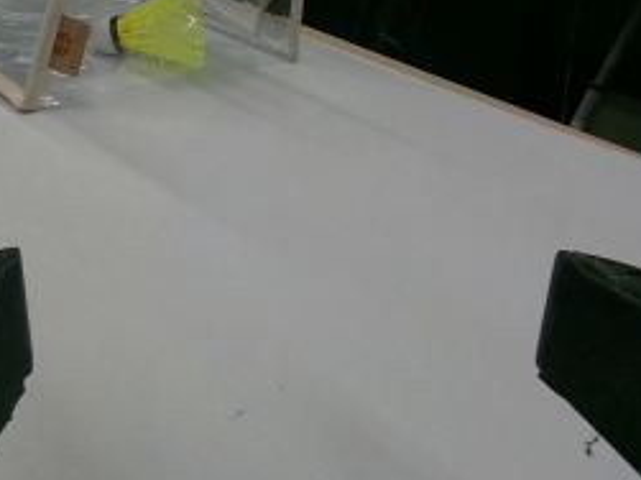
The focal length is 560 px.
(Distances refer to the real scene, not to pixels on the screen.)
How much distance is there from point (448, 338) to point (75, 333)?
0.14 m

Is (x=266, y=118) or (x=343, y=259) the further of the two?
(x=266, y=118)

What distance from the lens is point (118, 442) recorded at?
0.15m

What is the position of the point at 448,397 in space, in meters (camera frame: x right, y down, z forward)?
(0.043, 0.054, 0.200)

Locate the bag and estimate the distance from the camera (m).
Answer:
(47,29), 0.290 m

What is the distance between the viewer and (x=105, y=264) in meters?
0.21

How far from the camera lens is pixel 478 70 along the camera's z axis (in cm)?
179.6

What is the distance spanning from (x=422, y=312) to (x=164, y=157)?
0.16 metres

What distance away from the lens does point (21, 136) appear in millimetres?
277

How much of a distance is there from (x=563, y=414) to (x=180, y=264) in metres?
0.15

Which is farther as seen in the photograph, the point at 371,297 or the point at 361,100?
the point at 361,100

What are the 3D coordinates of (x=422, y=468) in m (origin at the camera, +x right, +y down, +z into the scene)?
(0.030, 0.069, 0.173)

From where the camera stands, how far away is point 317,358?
0.20 metres

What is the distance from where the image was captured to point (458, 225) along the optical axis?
303mm

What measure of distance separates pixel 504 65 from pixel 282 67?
4.808ft

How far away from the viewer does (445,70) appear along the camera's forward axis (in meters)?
1.86

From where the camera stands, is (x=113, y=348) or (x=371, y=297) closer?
(x=113, y=348)

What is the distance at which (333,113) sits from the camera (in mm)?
398
